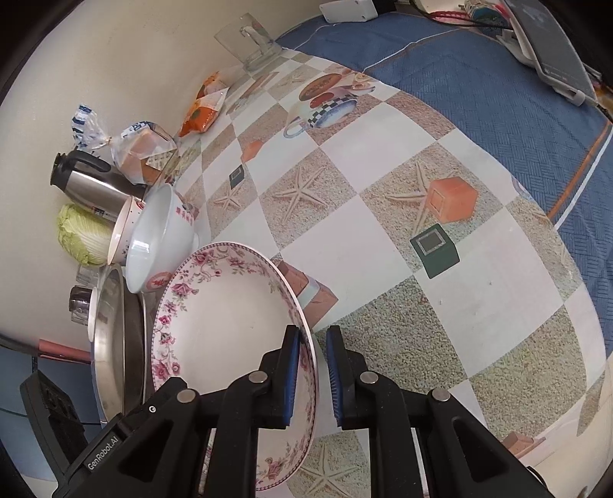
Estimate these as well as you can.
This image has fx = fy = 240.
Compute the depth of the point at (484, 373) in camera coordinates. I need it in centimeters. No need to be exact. 8 centimeters
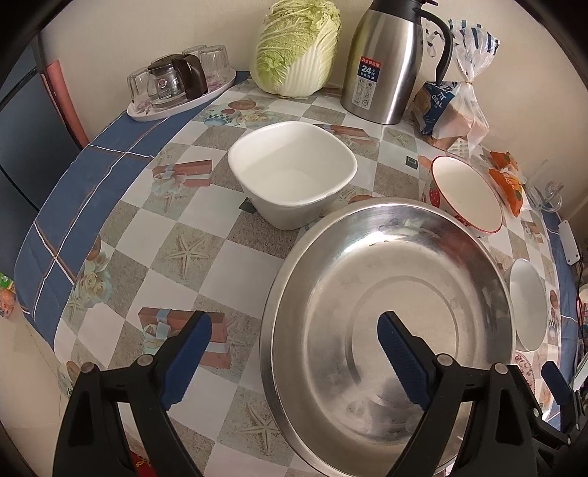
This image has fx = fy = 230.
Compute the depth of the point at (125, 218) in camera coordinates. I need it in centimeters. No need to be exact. 23 centimeters
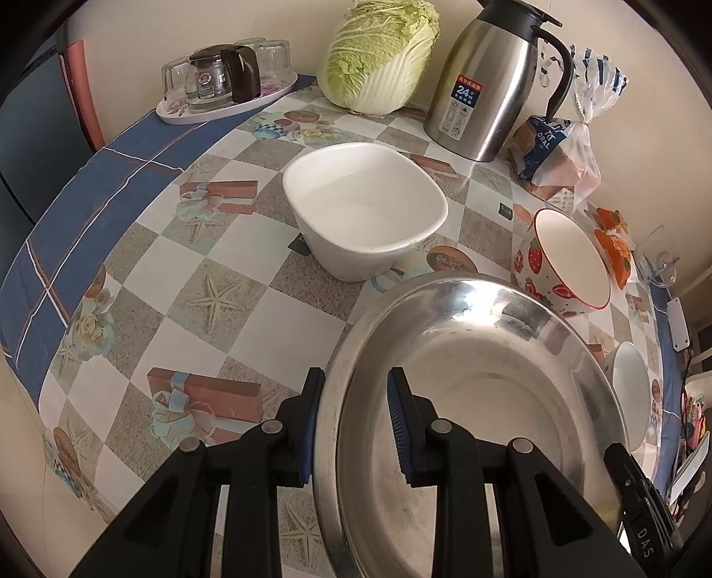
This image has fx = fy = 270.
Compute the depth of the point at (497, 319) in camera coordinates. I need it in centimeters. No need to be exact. 18 centimeters
